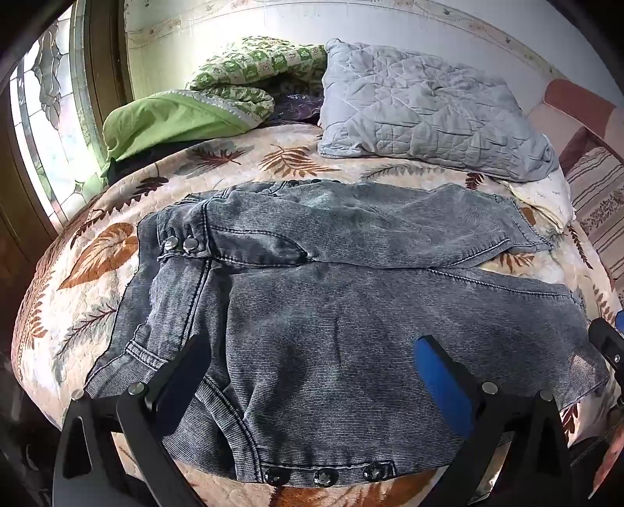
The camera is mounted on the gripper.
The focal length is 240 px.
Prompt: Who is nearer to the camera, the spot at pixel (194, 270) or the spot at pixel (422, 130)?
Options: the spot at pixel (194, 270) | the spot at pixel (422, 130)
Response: the spot at pixel (194, 270)

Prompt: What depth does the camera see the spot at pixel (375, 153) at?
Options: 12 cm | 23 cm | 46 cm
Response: 46 cm

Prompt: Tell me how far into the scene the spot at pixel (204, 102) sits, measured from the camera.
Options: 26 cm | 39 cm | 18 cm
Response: 39 cm

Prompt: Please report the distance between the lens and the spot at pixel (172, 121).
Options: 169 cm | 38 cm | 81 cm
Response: 38 cm

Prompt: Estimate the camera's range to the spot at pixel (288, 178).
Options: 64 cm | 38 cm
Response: 38 cm

